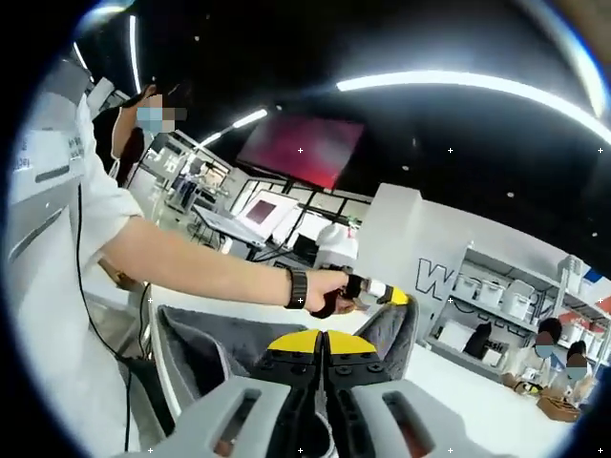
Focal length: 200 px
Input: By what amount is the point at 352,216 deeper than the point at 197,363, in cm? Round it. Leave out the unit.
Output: 405
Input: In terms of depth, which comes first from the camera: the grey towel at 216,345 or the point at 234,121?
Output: grey towel at 216,345
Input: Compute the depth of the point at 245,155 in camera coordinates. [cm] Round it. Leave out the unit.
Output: 94
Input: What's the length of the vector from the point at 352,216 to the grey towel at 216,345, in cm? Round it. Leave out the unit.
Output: 418
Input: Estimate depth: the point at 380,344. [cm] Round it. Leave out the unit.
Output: 29
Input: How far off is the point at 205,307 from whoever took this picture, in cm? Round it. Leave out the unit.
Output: 33
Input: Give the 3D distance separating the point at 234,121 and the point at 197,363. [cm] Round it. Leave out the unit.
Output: 483
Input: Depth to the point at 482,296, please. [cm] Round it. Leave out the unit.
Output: 151
